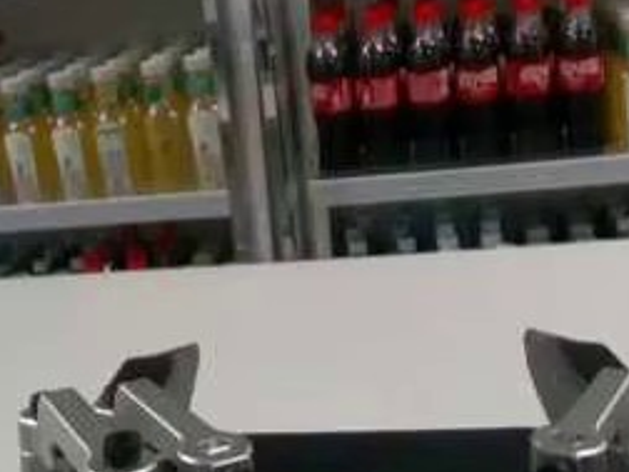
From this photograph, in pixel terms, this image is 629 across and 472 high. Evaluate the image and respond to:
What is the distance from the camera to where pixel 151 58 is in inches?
50.72

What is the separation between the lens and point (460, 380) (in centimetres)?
47.1

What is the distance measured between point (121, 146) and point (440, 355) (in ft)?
2.751

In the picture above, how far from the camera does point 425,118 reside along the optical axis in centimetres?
116.2

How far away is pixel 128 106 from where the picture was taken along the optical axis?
1234mm

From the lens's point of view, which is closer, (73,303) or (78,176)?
(73,303)

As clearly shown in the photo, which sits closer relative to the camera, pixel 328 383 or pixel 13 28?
pixel 328 383

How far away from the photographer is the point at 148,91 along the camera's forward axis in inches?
47.80

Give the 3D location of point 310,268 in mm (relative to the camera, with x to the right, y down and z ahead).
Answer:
(-2, 25, 669)

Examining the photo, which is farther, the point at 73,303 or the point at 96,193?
the point at 96,193

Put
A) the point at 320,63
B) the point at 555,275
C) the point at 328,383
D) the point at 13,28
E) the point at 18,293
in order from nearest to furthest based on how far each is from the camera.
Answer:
1. the point at 328,383
2. the point at 555,275
3. the point at 18,293
4. the point at 320,63
5. the point at 13,28

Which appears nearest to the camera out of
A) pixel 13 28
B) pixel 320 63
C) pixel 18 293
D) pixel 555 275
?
pixel 555 275

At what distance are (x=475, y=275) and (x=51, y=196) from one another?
33.44 inches

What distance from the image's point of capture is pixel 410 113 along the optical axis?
1168mm

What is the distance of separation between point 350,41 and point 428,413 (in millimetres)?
817

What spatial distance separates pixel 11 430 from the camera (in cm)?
47.4

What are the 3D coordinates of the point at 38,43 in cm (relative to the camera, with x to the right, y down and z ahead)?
(-51.6, -36.2, 152.6)

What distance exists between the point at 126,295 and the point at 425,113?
24.81 inches

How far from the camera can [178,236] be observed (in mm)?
1421

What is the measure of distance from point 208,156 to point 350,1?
1.377 feet

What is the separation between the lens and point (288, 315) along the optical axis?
1.906 ft

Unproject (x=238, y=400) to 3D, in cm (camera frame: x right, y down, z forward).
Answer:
(-4.3, 9.3, 47.8)

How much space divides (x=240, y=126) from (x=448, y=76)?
303 millimetres
